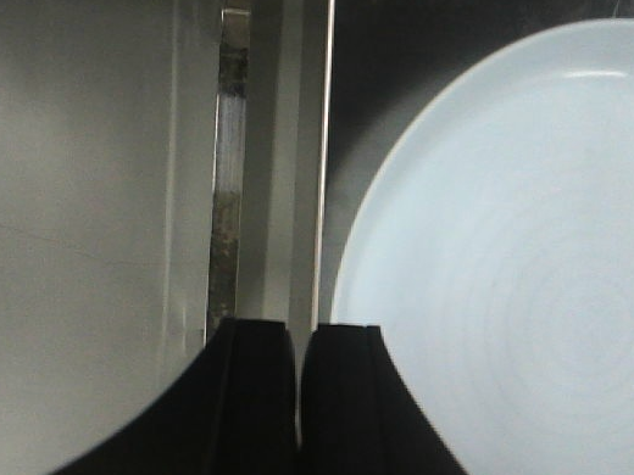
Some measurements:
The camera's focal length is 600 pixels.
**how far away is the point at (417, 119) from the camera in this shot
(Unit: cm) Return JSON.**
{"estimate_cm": 17.9}

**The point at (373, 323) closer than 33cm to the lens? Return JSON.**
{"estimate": true}

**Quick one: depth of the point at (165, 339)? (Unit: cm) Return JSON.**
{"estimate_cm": 90.1}

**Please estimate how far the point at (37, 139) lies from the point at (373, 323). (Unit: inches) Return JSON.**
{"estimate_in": 32.0}

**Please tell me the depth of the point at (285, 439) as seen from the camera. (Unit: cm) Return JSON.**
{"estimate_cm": 8.2}

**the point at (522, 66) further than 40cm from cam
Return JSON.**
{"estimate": false}

